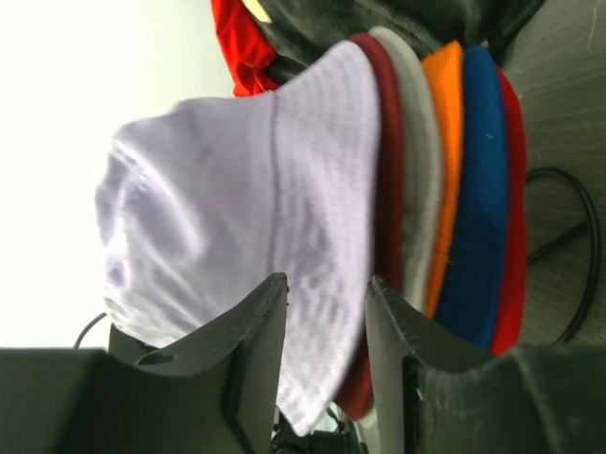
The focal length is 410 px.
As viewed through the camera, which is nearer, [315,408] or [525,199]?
[315,408]

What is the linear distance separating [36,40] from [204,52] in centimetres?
32.6

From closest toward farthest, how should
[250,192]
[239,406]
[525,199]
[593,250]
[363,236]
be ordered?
[239,406] → [363,236] → [250,192] → [593,250] → [525,199]

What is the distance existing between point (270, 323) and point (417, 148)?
0.326 feet

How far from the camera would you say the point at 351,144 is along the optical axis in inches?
6.86

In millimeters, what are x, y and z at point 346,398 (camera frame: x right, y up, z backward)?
(22, -85, -199)

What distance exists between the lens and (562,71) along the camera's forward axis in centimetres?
29.0

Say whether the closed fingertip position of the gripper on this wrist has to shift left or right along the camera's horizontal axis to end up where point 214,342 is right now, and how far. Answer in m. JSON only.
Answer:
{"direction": "left", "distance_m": 0.026}

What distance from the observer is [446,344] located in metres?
0.079

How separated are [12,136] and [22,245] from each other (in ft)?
0.744

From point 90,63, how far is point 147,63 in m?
0.112

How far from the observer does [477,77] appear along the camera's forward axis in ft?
0.562

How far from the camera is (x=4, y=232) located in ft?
2.965

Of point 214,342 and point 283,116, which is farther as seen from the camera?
point 283,116

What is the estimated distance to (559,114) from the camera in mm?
286

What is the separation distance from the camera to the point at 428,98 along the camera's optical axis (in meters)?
0.171

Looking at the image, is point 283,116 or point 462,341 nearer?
point 462,341

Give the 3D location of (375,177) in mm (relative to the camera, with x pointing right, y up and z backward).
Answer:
(30, 20, -167)

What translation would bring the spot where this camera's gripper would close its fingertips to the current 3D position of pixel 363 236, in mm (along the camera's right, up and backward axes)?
(17, 16, -18)

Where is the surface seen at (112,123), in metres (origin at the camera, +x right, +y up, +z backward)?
(-0.393, 0.215, -0.878)

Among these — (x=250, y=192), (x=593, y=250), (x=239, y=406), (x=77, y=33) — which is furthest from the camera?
(x=77, y=33)

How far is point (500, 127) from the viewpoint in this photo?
6.34 inches

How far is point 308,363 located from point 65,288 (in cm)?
89.9

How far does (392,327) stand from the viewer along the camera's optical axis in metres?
0.091

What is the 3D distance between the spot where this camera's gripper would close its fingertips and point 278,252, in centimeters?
4.7

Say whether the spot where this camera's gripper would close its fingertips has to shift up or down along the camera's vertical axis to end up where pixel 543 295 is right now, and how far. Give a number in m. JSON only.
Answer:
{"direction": "down", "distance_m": 0.027}
